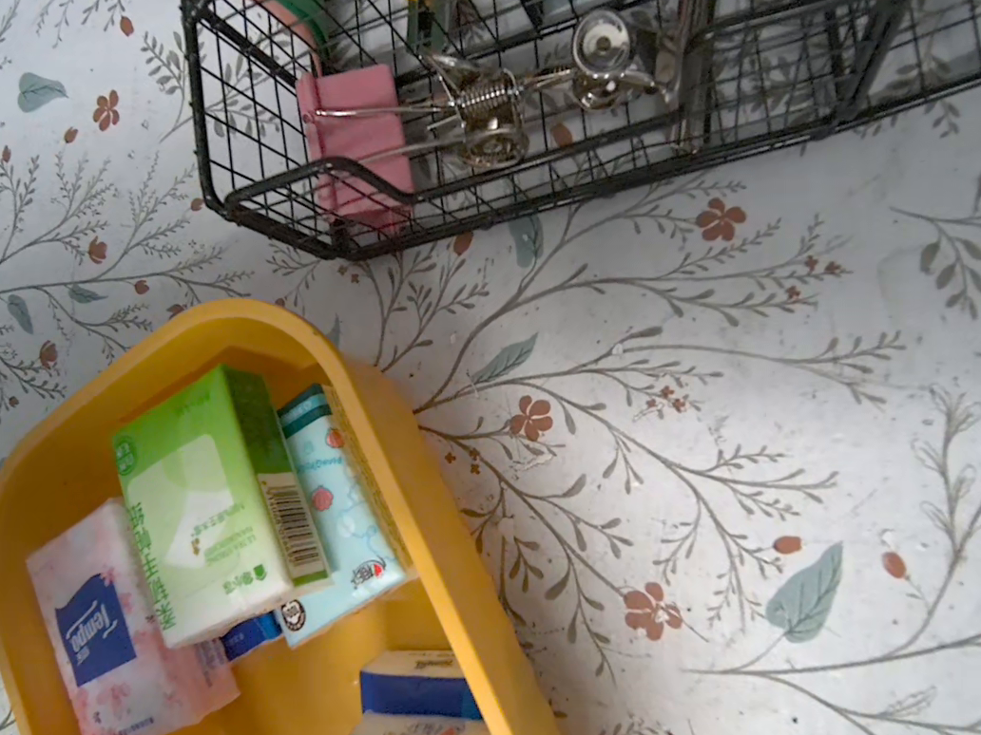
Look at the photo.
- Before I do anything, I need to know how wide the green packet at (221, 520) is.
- Something like 5.7 cm.
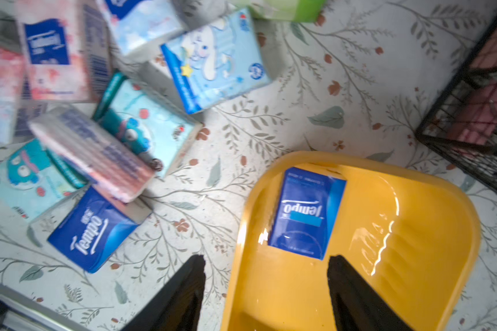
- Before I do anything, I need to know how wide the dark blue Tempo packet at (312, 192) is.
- Something like 5.0 cm.
